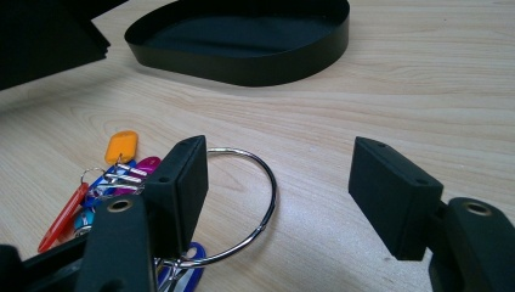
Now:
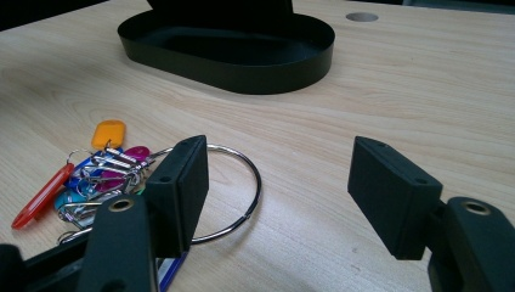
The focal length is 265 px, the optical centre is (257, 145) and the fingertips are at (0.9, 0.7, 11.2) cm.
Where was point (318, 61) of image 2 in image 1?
[332, 40]
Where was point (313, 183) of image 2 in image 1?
[335, 181]
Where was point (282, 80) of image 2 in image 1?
[293, 67]
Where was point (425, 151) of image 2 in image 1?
[468, 132]
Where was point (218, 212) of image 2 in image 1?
[233, 223]
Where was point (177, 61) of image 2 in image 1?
[184, 60]
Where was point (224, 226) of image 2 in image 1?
[240, 239]
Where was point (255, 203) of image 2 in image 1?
[271, 211]
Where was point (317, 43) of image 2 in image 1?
[331, 18]
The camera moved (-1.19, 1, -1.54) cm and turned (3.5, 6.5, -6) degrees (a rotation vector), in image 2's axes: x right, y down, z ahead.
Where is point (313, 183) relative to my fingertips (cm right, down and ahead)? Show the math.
Same point in image 1: (335, 181)
Lens distortion: small
Corrected for the turn = (335, 181) rotated by (-3.5, -6.5, 6) degrees = (299, 203)
Disparity in y = 203 − 183 = 20 px
Pixels from centre = 203 − 145 = 58 px
Depth = (focal length × move down − pixels from centre × move ahead) / disparity = (265 × 1 − 58 × (-1.54)) / 20 = (265 − (-89.32)) / 20 = 354.32 / 20 = 17.7 cm
Right of the camera = (x − centre x) × depth / focal length = (313 − 257) × 17.7 / 265 = 3.7 cm
Down from the camera = (y − centre y) × depth / focal length = (183 − 145) × 17.7 / 265 = 2.5 cm
Offset = (right, down, depth) − fingertips = (3.7, 2.5, 17.7) − (0.9, 0.7, 11.2) = (2.8, 1.8, 6.5) cm
If I closed now, would that point be between the fingertips? no
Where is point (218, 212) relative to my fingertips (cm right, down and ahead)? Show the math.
Same point in image 1: (233, 223)
Lens distortion: small
Corrected for the turn = (233, 223) rotated by (-3.5, -6.5, 6) degrees = (192, 238)
Disparity in x = 192 − 218 = -26 px
Pixels from centre = 192 − 257 = -65 px
Depth = (focal length × move right − pixels from centre × move ahead) / disparity = (265 × (-1.19) − (-65) × (-1.54)) / (-26) = (-315.35 − 100.1) / (-26) = -415.45 / (-26) = 16.0 cm
Right of the camera = (x − centre x) × depth / focal length = (218 − 257) × 16.0 / 265 = -2.4 cm
Down from the camera = (y − centre y) × depth / focal length = (212 − 145) × 16.0 / 265 = 4.0 cm
Offset = (right, down, depth) − fingertips = (-2.4, 4.0, 16.0) − (0.9, 0.7, 11.2) = (-3.3, 3.3, 4.8) cm
If I closed now, would that point be between the fingertips? no
